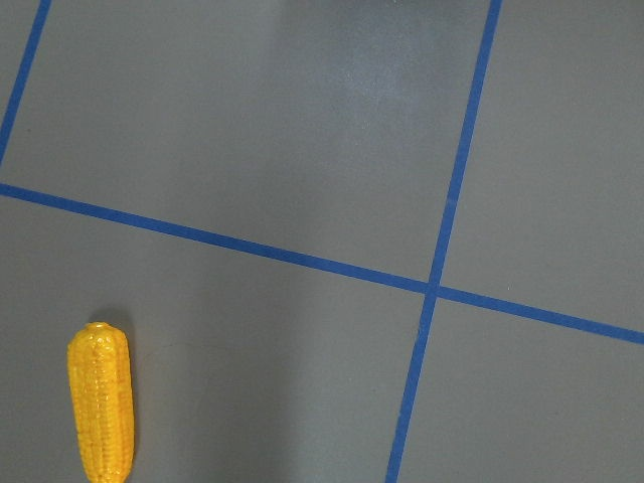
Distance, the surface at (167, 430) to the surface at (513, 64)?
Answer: 45.1 centimeters.
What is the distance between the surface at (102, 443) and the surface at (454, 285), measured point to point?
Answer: 31.9 centimeters.
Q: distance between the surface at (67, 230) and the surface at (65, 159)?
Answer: 6.4 centimeters.
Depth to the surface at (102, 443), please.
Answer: 36.6 centimeters.
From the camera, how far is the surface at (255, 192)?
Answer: 41.6 centimeters.
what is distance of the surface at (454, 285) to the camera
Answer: 41.3 centimeters.
